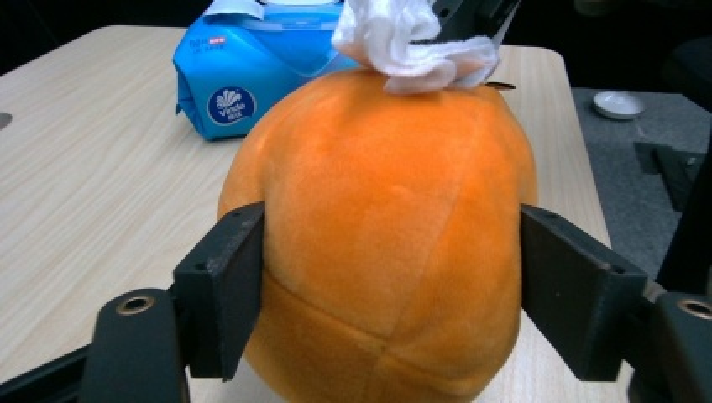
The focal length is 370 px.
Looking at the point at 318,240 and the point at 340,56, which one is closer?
the point at 318,240

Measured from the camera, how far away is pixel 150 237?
228mm

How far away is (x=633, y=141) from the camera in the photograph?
126.3cm

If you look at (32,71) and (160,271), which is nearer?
(160,271)

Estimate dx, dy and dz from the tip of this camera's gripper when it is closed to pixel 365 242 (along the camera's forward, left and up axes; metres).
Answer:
(-0.042, 0.008, -0.001)

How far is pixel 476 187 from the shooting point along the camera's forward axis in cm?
7.4

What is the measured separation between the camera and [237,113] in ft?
0.904

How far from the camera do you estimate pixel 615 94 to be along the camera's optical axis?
138.6cm

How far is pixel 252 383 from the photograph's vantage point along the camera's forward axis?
16.4 cm

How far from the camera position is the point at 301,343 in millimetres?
77

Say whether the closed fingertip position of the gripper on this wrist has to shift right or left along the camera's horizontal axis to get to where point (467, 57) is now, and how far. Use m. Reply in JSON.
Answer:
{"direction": "right", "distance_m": 0.019}

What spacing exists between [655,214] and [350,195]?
1.298 metres

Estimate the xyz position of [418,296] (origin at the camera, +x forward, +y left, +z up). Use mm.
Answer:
(68, -12, -18)

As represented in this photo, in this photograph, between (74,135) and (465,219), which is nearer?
(465,219)

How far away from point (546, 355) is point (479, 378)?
4.57 inches

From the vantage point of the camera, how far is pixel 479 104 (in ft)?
0.338

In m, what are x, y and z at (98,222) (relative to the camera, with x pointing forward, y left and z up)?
(0.240, 0.171, -0.014)

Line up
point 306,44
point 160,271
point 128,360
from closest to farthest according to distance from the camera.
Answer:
point 128,360 < point 160,271 < point 306,44

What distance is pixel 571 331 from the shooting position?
7.3 centimetres

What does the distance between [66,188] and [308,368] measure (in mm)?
281

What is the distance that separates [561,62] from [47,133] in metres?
0.486

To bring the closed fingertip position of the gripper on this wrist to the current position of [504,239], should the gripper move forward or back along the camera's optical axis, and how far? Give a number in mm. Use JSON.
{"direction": "back", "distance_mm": 36}

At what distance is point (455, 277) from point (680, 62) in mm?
323

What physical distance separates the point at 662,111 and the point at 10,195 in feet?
6.010

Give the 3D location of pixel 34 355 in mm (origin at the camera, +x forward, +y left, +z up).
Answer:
(179, 159, -76)

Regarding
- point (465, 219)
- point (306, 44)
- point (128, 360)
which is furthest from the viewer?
point (306, 44)

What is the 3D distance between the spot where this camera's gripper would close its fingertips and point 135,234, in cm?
19.1
